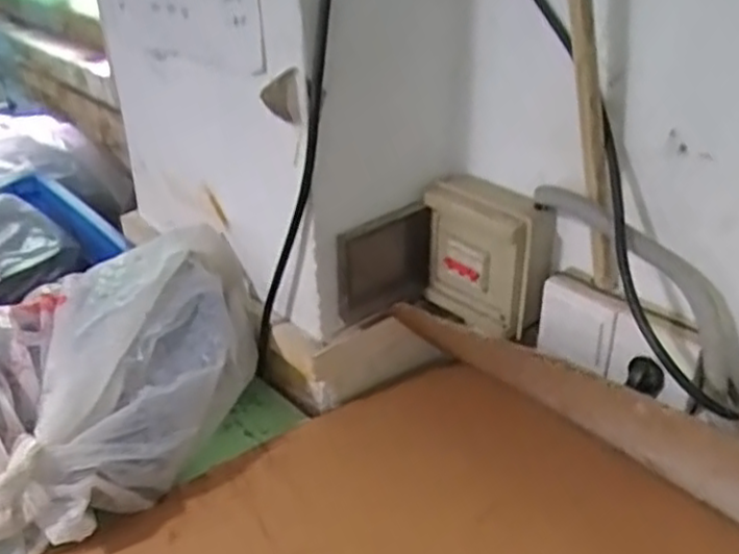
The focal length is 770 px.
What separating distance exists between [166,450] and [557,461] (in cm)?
50.2

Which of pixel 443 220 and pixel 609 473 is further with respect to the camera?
pixel 609 473

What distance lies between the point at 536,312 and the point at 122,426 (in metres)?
0.45

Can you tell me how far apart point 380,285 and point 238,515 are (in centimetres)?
29.4

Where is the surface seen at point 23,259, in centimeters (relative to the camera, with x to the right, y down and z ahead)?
(-49.1, -2.4, 109.6)

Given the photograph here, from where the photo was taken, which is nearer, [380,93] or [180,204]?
[380,93]

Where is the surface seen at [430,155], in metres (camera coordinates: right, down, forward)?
(0.069, -0.135, 0.862)

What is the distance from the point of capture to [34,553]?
2.323 feet

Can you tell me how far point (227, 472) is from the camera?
812 mm

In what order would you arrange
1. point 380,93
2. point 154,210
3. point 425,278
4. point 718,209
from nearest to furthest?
point 718,209
point 380,93
point 425,278
point 154,210

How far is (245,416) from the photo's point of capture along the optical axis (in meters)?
0.90

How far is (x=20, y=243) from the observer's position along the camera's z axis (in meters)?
1.11

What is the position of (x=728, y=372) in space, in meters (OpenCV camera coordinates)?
(0.321, 0.085, 0.692)

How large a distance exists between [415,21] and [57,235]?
0.65 meters

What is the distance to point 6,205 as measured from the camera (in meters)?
1.16

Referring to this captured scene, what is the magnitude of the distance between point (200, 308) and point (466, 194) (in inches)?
12.25

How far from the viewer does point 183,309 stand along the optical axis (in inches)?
31.82

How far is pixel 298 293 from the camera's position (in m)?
0.85

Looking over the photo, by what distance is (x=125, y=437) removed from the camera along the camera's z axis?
0.71 meters

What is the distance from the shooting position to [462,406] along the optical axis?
0.94 metres

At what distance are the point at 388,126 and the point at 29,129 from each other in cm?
103.1

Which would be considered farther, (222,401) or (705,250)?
(222,401)

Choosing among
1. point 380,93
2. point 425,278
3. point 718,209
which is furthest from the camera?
point 425,278
